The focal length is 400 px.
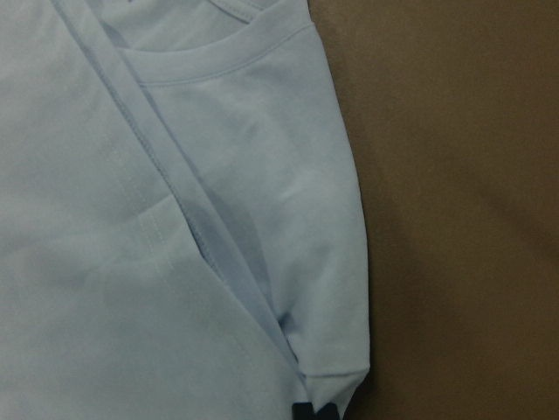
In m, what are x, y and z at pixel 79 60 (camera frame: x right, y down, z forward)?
(-0.105, -0.078, 0.212)

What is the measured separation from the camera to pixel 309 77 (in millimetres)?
183

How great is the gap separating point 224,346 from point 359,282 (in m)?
0.064

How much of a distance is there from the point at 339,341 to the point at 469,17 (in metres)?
0.147

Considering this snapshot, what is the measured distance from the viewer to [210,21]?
0.654 feet

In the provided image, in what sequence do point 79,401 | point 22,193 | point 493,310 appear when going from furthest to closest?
point 22,193 → point 79,401 → point 493,310

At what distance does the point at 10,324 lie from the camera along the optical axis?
196mm

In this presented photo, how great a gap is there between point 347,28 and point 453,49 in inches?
1.86

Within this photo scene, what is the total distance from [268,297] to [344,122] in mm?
83

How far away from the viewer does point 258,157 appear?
0.183 m

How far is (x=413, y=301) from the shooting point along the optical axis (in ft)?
0.527

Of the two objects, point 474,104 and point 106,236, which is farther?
point 106,236

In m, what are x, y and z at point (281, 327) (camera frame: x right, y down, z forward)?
(0.000, 0.049, 0.168)

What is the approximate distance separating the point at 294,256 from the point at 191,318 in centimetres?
5.3

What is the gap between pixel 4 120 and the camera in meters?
0.216

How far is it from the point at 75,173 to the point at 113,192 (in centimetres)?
2.5

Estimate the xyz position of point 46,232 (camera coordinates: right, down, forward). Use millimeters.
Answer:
(-116, 12, 199)

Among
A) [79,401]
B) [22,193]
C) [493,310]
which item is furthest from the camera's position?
[22,193]

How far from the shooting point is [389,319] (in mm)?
161

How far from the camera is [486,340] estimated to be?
0.153m

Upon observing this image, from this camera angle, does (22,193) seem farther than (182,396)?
Yes

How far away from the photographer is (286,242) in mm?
173

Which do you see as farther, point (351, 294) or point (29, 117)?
point (29, 117)
